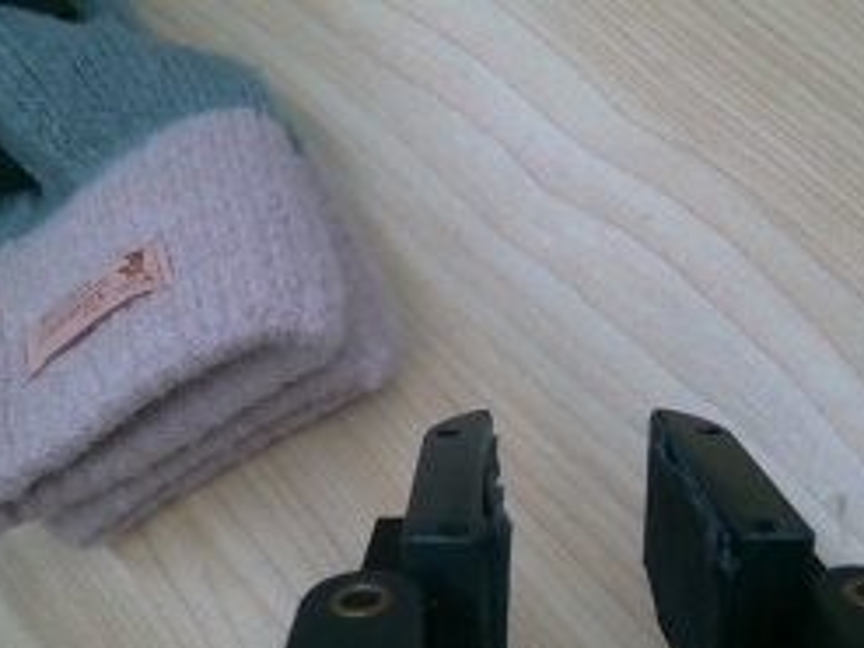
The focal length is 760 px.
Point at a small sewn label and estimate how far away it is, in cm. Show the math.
Position in the image: (138, 271)
Opposite edges: (29, 347), (165, 255)
Size in pixels = √((165 - 29)² + (347 - 255)²) = 164 px
Real size ≈ 3.0 cm
Distance from the camera = focal length · real size / size in pixels = 760 · 3.0 / 164 = 13.9 cm
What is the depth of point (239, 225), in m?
0.141
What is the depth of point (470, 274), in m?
0.171
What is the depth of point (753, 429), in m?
0.162
